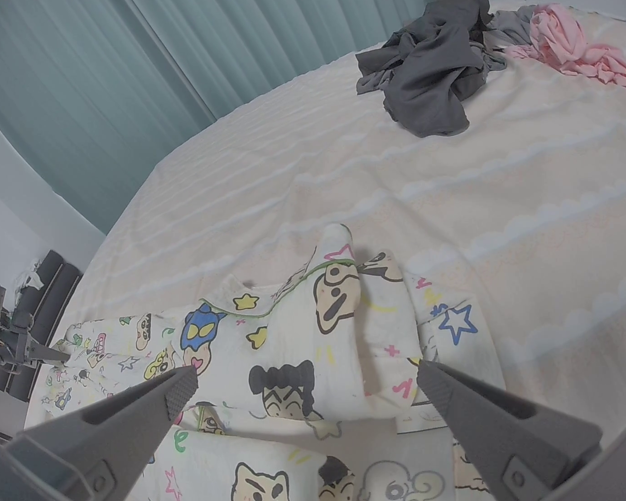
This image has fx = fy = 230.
> Is it more than 90 centimetres from the camera to the point at (119, 197)?
A) No B) Yes
B
> Report the depth value at the point at (284, 232).
A) 13.6 centimetres B) 24.3 centimetres
B
> What's the spatial distance between the point at (189, 65) and the point at (284, 232)?
A) 151.0 centimetres B) 43.5 centimetres C) 23.4 centimetres D) 81.0 centimetres
A
> Looking at this photo, what's the depth of the point at (440, 157)?
A) 21.6 centimetres B) 40.6 centimetres
A
> Check: the point at (189, 65) nearer than 63 centimetres to camera?
A) No B) Yes
A
